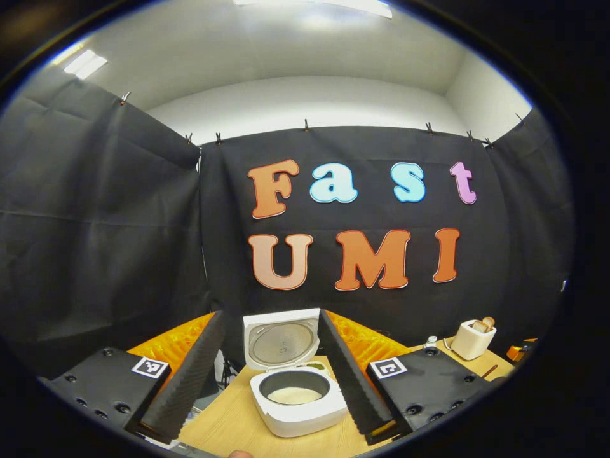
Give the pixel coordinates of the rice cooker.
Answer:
[299, 398]

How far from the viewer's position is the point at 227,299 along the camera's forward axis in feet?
3.35

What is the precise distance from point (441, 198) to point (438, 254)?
329 mm

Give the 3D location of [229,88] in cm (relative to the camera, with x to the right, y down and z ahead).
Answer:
(-57.2, -136.2, 123.7)

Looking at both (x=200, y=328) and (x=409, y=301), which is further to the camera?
(x=409, y=301)

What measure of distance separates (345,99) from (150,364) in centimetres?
161.4

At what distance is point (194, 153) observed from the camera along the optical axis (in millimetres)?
1070

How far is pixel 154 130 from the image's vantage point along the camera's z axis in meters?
0.67

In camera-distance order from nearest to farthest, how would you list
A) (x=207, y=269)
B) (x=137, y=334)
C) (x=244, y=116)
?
(x=137, y=334)
(x=207, y=269)
(x=244, y=116)

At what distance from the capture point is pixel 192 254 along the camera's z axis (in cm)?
95.2

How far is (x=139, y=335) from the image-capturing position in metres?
0.48

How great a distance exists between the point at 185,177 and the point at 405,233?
3.996 feet

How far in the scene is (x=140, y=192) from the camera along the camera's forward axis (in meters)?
0.63

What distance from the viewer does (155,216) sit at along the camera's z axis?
2.357ft

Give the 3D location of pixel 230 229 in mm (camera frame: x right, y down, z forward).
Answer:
(-412, 6, 1068)

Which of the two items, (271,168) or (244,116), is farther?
(244,116)

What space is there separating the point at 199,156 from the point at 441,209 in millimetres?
1491

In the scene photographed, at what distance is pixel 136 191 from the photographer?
606mm
